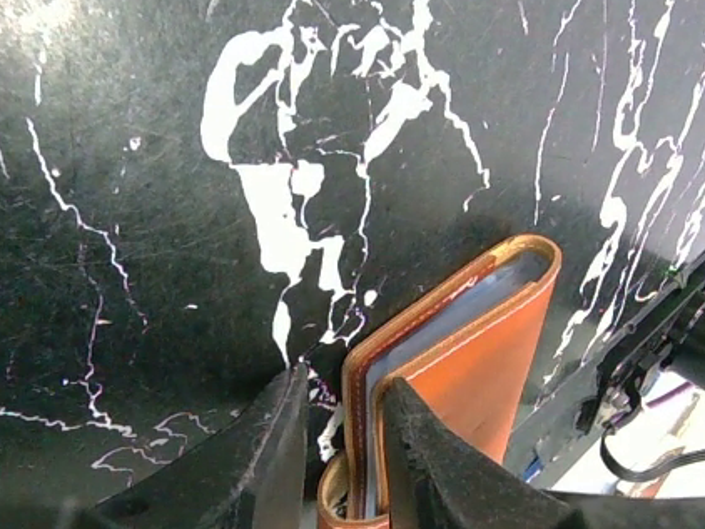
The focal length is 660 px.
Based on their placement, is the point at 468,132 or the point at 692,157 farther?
the point at 692,157

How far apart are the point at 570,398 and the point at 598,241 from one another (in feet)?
0.410

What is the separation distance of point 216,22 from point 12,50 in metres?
0.028

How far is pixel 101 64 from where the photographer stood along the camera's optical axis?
0.084m

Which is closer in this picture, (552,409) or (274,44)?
(274,44)

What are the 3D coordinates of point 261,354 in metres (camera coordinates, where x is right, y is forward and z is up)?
(-0.019, 0.136, -0.019)

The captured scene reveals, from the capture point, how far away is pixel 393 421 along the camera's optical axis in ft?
0.370

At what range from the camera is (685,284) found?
0.397 metres

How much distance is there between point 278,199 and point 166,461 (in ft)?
0.193

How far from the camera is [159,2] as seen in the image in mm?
85

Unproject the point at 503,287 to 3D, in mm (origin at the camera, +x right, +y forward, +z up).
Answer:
(42, 181, -7)

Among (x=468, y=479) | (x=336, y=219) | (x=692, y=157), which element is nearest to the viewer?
(x=468, y=479)

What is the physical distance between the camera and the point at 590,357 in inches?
12.92

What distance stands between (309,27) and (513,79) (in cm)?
6.5

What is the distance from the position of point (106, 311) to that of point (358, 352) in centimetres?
7.0

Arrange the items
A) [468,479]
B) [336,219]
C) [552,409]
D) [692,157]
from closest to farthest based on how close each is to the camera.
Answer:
1. [468,479]
2. [336,219]
3. [692,157]
4. [552,409]

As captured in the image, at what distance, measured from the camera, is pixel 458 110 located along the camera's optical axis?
0.470 feet

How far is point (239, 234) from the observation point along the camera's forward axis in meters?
0.115

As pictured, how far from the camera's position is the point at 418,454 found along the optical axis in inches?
3.67

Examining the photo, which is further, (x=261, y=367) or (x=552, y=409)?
(x=552, y=409)

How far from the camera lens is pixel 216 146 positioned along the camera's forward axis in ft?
0.337

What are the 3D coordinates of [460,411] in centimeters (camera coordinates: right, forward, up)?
(3.1, 18.4, -4.2)

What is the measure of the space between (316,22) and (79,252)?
5.1 centimetres
